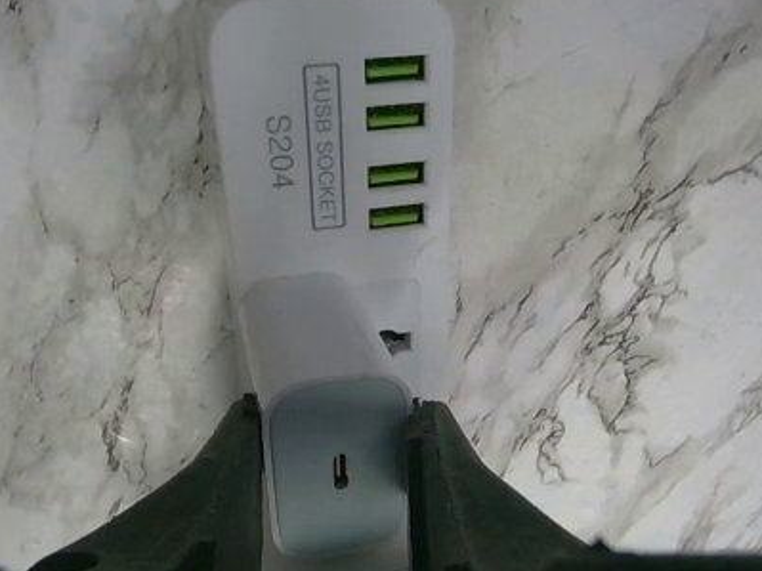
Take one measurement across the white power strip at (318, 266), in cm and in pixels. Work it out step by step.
Physical size ≈ 5.4 cm
Edge pixels: (231, 267), (449, 266)
Size in pixels = sqrt((449 - 231)^2 + (267 - 266)^2) = 218 px
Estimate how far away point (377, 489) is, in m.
0.137
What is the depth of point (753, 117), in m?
0.213
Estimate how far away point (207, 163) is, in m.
0.177
